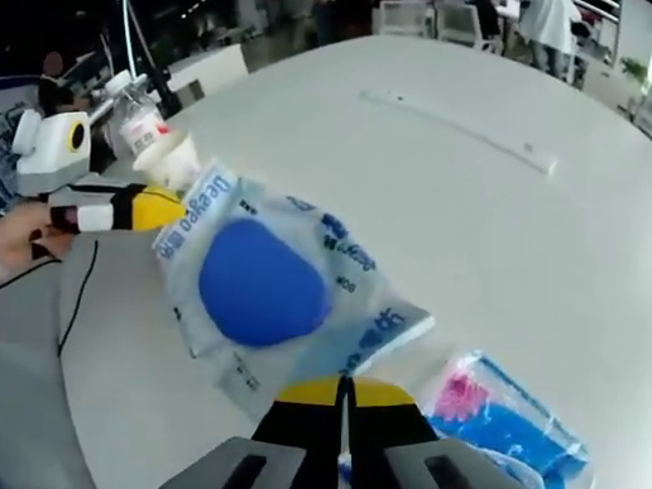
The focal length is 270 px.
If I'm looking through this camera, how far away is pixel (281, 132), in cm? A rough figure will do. 34 centimeters.
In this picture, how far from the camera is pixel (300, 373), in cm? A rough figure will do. 14 centimeters.
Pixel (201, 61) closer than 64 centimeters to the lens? No.
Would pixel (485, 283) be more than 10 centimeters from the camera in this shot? Yes.
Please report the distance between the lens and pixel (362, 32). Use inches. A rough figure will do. 95 inches.
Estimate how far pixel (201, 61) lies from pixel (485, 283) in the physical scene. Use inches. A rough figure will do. 84 inches.
